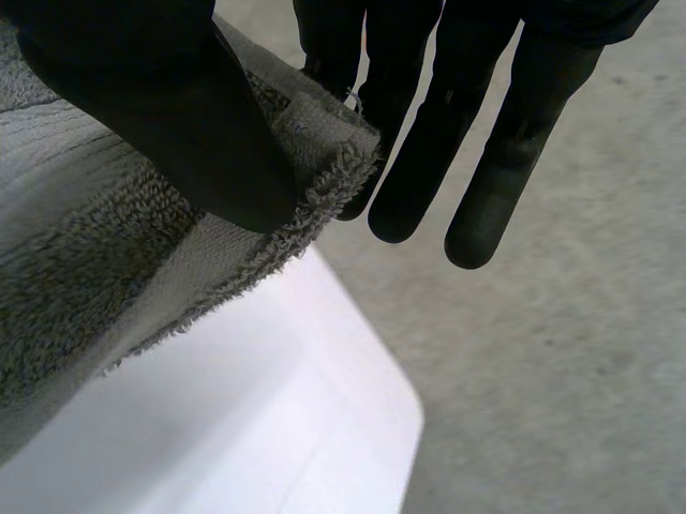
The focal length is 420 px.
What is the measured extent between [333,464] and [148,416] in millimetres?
202

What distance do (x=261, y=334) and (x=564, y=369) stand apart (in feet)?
1.392

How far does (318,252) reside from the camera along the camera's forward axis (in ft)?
2.192

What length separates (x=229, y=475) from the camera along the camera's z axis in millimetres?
323

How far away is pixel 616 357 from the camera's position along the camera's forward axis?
1.820 feet

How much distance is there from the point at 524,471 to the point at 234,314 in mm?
516

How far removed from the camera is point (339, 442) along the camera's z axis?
446mm

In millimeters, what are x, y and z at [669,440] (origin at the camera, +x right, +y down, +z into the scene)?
(439, 249, 556)

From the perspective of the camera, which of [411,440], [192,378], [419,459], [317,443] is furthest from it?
[419,459]

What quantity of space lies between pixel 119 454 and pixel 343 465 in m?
0.234

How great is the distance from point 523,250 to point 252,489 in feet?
1.437

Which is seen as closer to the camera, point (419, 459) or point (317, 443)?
point (317, 443)

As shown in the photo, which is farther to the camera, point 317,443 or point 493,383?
point 493,383

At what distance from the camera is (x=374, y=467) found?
46.9 centimetres

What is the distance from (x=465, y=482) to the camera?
67.7 cm

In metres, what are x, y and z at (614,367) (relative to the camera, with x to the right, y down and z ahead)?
(0.368, 0.153, 0.559)

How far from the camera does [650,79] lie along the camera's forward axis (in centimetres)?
47.8

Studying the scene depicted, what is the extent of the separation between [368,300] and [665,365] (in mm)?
399

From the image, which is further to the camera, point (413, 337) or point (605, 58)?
point (413, 337)

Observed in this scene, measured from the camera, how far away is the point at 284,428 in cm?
39.7

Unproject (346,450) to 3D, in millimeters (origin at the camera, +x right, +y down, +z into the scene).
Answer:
(8, 210, 449)

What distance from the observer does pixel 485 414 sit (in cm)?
63.9

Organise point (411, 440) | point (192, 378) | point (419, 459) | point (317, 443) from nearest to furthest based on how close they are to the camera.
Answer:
point (192, 378), point (317, 443), point (411, 440), point (419, 459)
